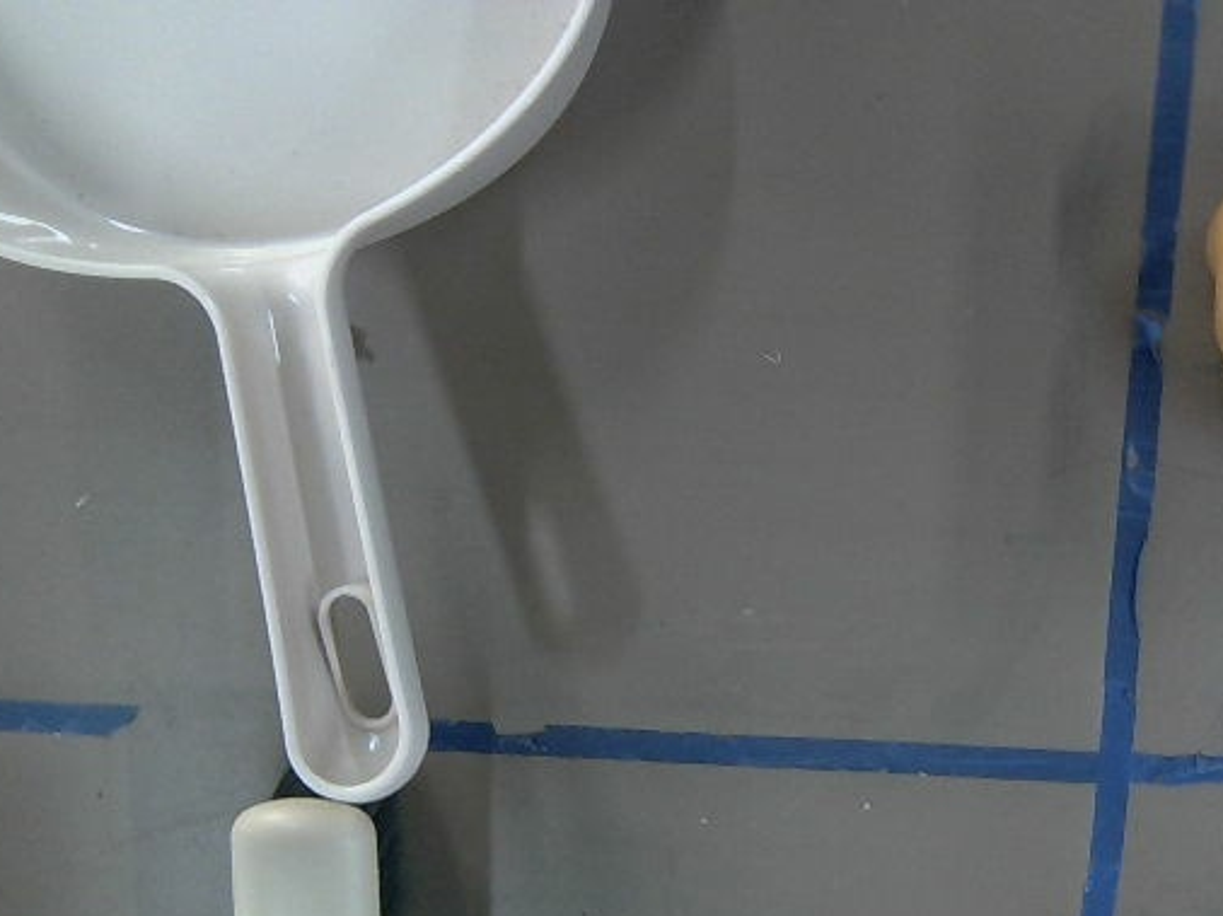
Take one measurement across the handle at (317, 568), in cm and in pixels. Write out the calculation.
Actual size ≈ 12.8 cm
Endpoints: (261, 262), (361, 801)
Size in pixels = √((361 - 261)² + (801 - 262)²) = 548 px
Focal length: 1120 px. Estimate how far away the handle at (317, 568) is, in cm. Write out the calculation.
Distance = focal length · actual size / size in pixels = 1120 · 12.8 / 548 = 26.2 cm
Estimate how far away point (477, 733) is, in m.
0.35
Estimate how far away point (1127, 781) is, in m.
0.34
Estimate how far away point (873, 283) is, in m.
0.32
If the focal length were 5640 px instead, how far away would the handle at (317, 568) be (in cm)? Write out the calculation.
Distance = focal length · actual size / size in pixels = 5640 · 12.8 / 548 = 131.7 cm
